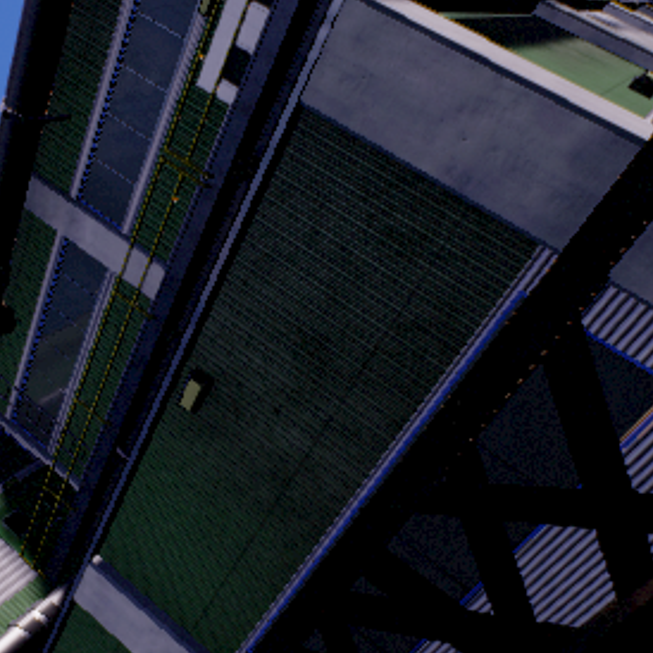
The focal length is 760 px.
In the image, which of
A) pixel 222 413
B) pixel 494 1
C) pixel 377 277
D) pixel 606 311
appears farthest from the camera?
pixel 494 1

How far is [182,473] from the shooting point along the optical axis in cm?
943

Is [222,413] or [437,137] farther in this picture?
[222,413]

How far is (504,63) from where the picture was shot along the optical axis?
6.75 metres

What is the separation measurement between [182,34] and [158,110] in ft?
5.51

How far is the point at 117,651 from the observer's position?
36.5 ft

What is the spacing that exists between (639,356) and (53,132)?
614 inches

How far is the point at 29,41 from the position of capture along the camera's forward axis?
16034mm

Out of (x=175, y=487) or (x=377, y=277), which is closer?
(x=377, y=277)

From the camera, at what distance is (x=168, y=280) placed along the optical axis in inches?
567

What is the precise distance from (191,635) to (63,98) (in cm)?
1334

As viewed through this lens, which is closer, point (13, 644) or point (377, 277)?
point (377, 277)

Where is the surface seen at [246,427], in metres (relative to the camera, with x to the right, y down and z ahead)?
(-0.97, 1.18, 8.81)

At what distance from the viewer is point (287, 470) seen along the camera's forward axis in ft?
28.8

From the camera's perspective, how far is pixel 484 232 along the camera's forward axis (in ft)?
23.5

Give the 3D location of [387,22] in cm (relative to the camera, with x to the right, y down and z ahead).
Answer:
(40, -245, 675)

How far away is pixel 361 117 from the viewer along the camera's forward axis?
23.1ft

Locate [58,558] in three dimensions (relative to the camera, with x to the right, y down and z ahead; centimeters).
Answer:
(-695, 603, 1843)

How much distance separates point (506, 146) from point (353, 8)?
1700mm

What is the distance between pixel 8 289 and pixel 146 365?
26.2 feet

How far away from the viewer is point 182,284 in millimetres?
14376

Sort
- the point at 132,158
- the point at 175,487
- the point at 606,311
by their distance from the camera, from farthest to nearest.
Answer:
the point at 132,158, the point at 175,487, the point at 606,311

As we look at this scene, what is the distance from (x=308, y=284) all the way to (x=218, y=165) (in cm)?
605
